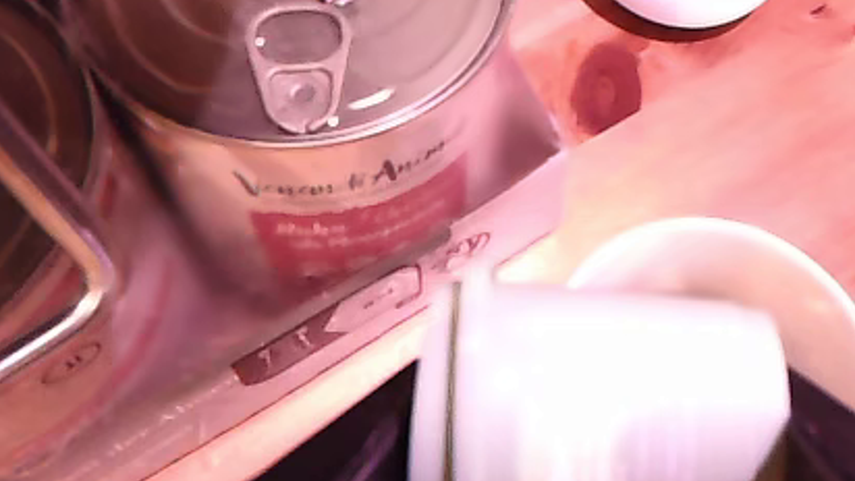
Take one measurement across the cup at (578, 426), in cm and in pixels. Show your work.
Physical size ≈ 3.9 cm
Edges: (413, 408), (772, 448)
Size in pixels = √((772 − 413)² + (448 − 408)²) = 361 px
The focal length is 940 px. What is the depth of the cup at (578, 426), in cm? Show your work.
Depth = focal length × physical size / size in pixels = 940 × 3.9 / 361 = 10.2 cm
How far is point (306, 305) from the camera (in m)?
0.241
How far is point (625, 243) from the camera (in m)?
0.235
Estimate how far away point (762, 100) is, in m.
0.346
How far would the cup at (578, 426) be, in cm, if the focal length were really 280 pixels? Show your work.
Depth = focal length × physical size / size in pixels = 280 × 3.9 / 361 = 3.0 cm
